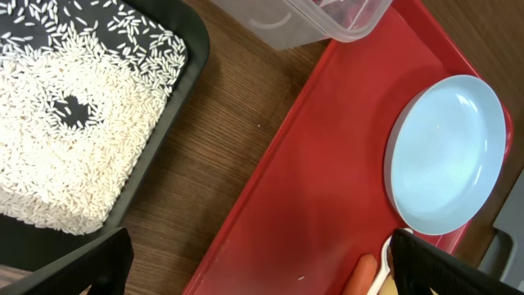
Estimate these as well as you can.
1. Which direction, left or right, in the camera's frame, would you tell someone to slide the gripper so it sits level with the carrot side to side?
right
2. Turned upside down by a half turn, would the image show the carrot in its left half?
yes
